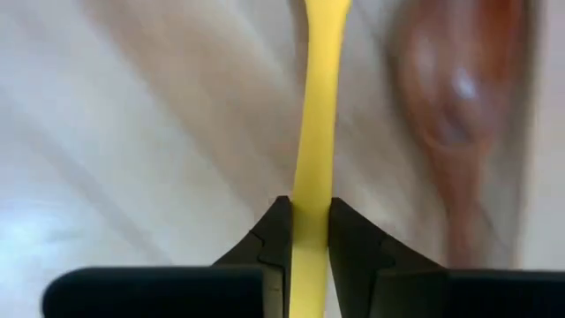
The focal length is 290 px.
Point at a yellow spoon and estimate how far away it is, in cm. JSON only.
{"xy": [316, 204], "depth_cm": 9.5}
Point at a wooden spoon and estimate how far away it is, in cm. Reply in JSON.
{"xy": [462, 35], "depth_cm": 9.1}
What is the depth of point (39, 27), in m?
0.098
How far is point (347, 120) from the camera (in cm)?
11.2
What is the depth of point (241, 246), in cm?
6.8
